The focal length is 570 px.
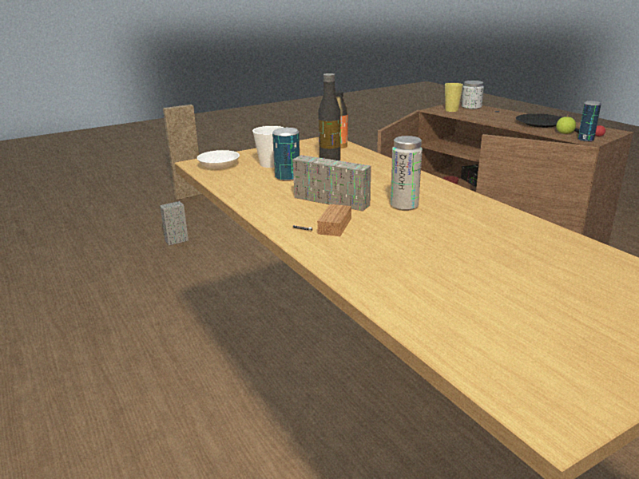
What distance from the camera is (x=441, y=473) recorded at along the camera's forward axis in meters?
1.669

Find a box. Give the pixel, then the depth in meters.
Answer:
(332, 182), 1.248 meters

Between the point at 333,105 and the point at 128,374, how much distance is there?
129.1 cm

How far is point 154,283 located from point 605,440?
2.370 m

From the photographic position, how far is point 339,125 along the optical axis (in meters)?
1.528

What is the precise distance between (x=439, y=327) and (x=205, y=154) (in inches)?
37.40

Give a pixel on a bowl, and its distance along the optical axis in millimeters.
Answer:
(218, 157), 1575 millimeters

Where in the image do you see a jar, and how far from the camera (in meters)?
[406,172], 1.194 meters

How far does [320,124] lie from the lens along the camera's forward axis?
4.989ft

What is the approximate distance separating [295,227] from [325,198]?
149 mm

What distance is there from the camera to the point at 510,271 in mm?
981

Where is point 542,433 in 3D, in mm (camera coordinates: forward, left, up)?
(640, -252, -219)

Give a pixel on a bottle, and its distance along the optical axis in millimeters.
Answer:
[329,121], 1506 millimeters

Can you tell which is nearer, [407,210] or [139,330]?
[407,210]

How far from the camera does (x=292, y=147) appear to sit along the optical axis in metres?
1.388

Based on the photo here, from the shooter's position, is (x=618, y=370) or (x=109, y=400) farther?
(x=109, y=400)

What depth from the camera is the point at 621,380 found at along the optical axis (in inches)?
28.33

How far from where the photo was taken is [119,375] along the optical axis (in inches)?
82.88

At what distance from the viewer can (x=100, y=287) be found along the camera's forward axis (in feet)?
8.854

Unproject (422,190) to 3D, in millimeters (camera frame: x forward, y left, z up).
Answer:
(1349, -244, 117)

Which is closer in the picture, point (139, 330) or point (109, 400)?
point (109, 400)
